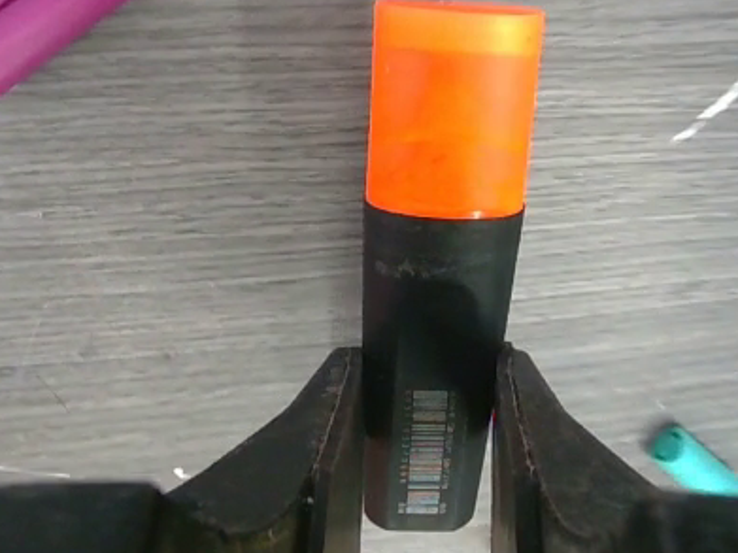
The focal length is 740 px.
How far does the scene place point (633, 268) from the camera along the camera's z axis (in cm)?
18.3

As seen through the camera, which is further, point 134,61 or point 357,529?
point 134,61

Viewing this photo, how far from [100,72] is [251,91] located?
31 mm

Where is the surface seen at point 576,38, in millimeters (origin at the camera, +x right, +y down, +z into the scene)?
(46, -53, 162)

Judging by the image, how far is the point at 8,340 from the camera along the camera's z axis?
176 millimetres

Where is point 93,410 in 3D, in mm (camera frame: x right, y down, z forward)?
(-66, 32, 184)

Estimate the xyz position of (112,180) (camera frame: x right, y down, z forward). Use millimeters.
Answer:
(-55, -21, 165)

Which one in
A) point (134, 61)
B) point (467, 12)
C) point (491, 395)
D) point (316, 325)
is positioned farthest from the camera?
point (316, 325)

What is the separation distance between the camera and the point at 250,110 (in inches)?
6.39

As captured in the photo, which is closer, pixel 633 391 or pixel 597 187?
pixel 597 187

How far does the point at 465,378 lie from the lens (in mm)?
133

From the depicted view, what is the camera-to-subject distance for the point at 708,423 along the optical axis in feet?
0.661

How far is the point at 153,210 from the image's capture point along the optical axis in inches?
6.62

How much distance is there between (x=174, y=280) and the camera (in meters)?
0.174

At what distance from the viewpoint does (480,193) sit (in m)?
0.117

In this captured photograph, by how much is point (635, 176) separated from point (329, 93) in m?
0.075

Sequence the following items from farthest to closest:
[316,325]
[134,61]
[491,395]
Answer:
[316,325], [134,61], [491,395]

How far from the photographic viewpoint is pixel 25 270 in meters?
0.171

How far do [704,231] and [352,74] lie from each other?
0.316ft

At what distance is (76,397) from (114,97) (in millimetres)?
72

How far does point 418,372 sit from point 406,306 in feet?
0.044

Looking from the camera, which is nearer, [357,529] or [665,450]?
[357,529]

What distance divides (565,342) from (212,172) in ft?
0.317
